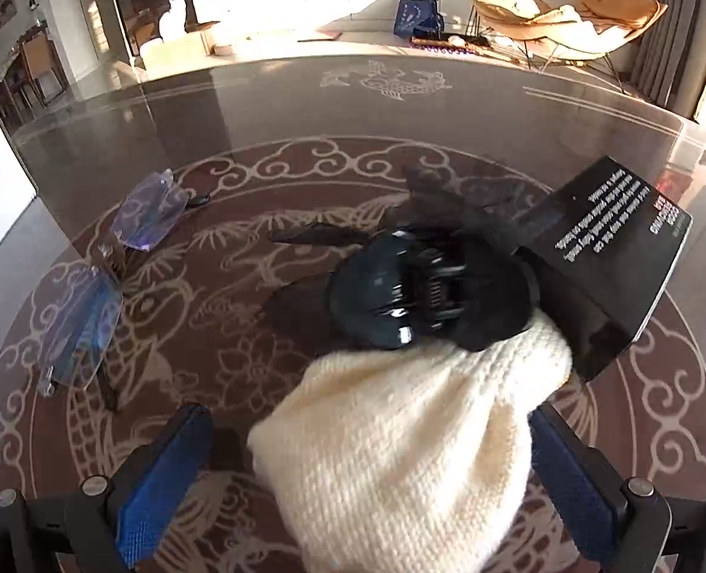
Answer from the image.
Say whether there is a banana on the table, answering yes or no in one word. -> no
Which sits further from the lens, the spot at column 580, row 316 or the spot at column 377, row 183? -> The spot at column 377, row 183.
What's the depth to the spot at column 519, row 397? -> 3.3 in.
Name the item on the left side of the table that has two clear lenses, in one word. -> glasses
is the spot at column 392, row 281 more distant from the lens than the black box at column 617, row 247
Write 1 for yes and 0 for no. -> 0
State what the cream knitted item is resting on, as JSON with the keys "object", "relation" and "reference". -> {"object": "cream knitted item", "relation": "on", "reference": "table"}
